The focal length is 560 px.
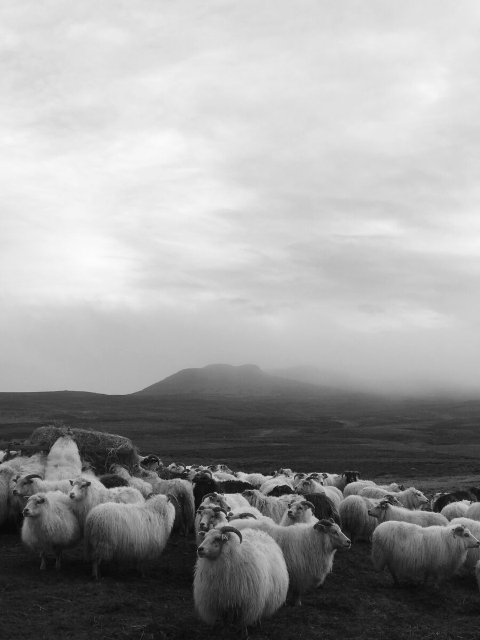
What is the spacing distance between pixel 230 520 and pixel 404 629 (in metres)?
3.77

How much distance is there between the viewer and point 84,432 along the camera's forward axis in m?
20.2

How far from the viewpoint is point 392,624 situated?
958cm

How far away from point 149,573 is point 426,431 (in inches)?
2634

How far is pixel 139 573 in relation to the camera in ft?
39.1

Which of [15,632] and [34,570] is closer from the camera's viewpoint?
[15,632]

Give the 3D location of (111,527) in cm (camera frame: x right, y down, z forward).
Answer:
(-261, 421, 1144)

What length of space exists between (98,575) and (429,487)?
66.3 feet

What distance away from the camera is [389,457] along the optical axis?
4362 centimetres

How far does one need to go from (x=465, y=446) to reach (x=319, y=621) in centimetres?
5055

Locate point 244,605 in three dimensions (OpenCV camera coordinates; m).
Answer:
(0.06, 4.48, 8.87)

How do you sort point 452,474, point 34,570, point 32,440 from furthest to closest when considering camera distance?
point 452,474
point 32,440
point 34,570

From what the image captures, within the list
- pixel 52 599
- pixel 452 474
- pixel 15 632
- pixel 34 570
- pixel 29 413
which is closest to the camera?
pixel 15 632

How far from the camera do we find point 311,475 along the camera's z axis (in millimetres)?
19859

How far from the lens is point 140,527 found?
11844 mm

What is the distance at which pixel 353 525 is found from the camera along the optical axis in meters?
15.7

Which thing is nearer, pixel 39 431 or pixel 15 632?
pixel 15 632

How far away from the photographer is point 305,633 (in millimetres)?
9023

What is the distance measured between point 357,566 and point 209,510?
4425 mm

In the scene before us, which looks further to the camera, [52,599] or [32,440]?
[32,440]

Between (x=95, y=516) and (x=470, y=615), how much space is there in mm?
7429

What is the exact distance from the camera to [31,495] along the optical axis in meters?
13.4

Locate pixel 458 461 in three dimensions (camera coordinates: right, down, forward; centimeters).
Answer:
(1577, 1023, 4078)
